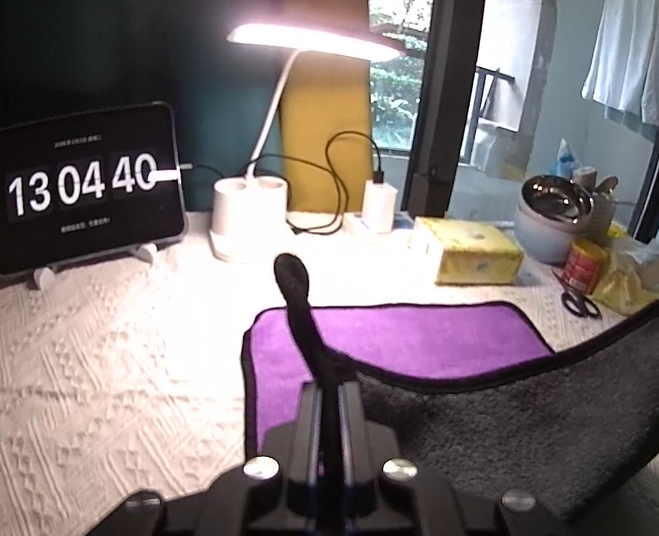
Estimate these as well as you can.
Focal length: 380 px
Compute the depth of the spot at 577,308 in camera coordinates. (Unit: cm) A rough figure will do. 42
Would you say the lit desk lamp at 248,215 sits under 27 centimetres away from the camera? No
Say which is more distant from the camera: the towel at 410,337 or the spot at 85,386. towel at 410,337
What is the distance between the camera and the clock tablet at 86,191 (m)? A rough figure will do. 0.37
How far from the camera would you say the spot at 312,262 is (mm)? 453
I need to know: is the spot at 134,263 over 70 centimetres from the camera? No
